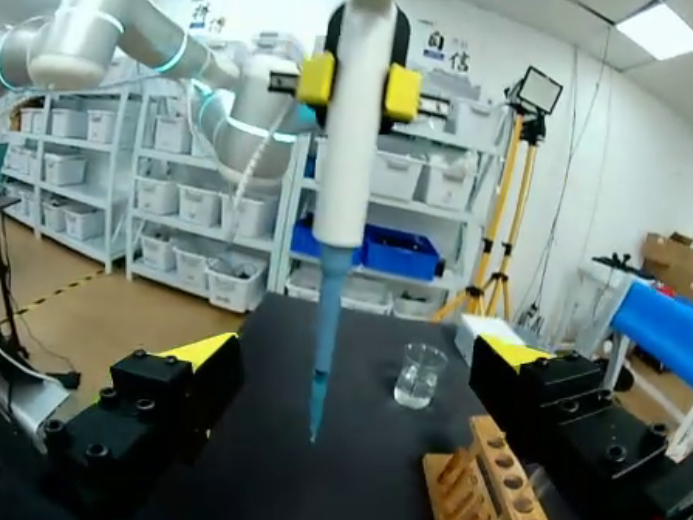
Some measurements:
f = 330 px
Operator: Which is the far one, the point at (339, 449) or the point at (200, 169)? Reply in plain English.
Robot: Between the point at (339, 449) and the point at (200, 169), the greater distance from the camera belongs to the point at (200, 169).
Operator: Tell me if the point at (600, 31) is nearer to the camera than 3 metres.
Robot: yes
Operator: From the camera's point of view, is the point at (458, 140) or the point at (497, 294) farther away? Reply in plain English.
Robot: Of the two, the point at (497, 294) and the point at (458, 140), the farther is the point at (497, 294).
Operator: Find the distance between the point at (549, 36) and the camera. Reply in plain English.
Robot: Along the camera's viewing axis, the point at (549, 36) is 1.87 metres out.
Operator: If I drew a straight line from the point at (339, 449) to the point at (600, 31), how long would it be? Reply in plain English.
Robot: Taking depth into account, the point at (339, 449) and the point at (600, 31) are 3.00 metres apart.
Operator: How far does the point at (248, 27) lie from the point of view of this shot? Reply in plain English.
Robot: The image puts the point at (248, 27) at a depth of 2.02 metres.
